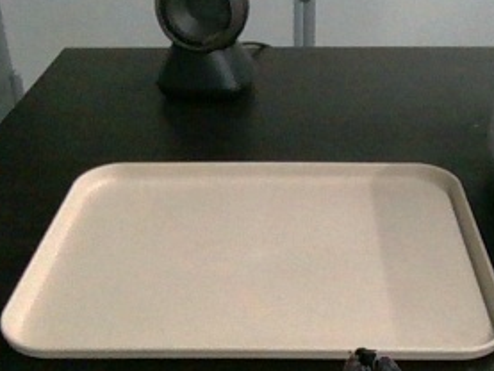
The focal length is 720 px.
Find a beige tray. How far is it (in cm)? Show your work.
Position in the image: (186, 257)
Endpoints: (31, 260), (487, 260)
Size in pixels = 487 - 31 = 456 px
Actual size ~ 30.0 cm
Distance = focal length * actual size / size in pixels = 720 * 30.0 / 456 = 47.4 cm
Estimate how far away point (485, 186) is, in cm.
57.2
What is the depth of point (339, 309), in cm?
44.5
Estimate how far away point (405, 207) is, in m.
0.54
